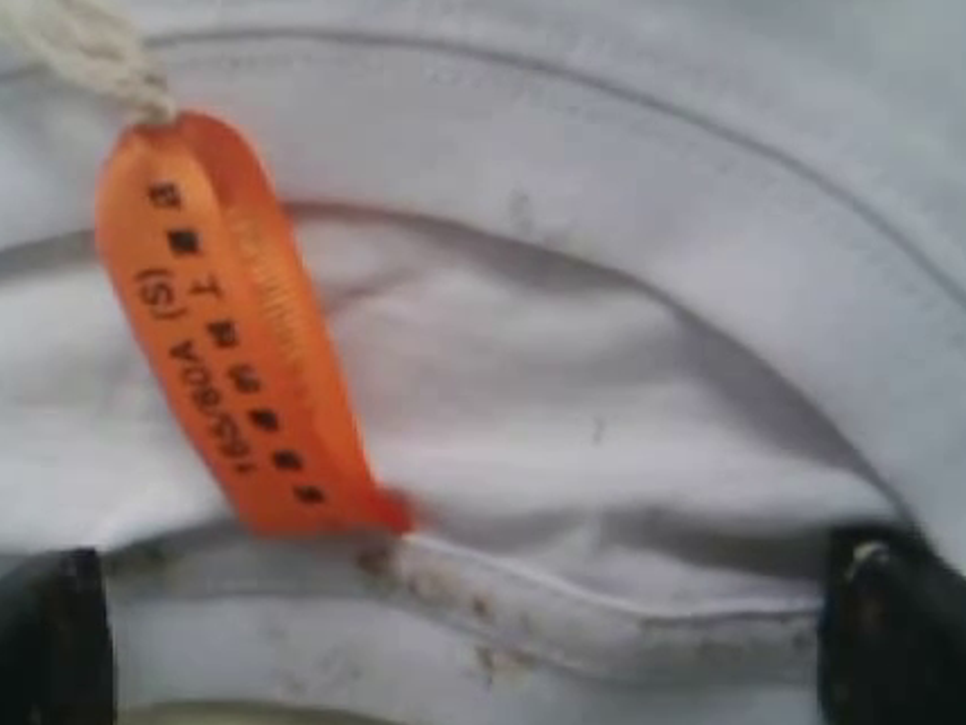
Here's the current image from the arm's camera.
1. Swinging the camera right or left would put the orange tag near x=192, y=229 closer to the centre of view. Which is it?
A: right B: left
B
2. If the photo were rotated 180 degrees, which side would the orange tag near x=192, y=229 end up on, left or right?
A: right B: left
A
